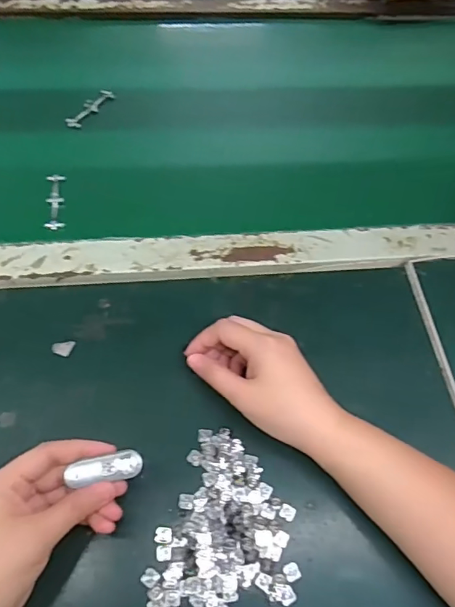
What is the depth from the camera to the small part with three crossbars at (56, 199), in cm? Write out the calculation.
Opposite edges: (57, 174), (54, 231)
Physical size parallel to the image plane: about 5.8 cm
Apparent size = sqrt((57 - 54)^2 + (231 - 174)^2) = 57 px
Focal length: about 480 px
Depth = focal length * physical size / apparent size = 480 * 5.8 / 57 = 48.8 cm
